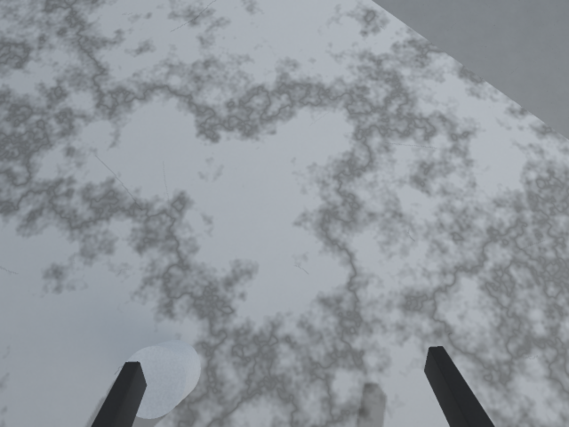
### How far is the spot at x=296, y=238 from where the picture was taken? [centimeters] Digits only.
15.4

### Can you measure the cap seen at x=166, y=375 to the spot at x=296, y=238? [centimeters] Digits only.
7.2

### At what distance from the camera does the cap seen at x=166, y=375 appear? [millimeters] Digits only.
119

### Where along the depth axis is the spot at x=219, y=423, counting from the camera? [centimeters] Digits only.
13.5

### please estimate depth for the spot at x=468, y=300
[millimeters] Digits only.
147

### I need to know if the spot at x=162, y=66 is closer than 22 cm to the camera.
Yes.

